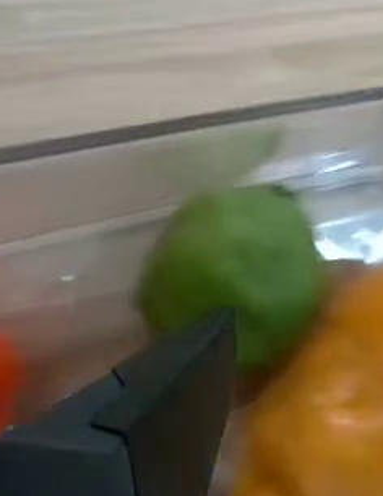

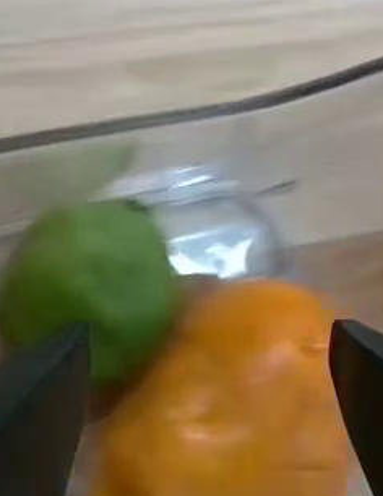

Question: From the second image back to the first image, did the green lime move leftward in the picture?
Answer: No.

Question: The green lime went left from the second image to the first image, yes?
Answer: No.

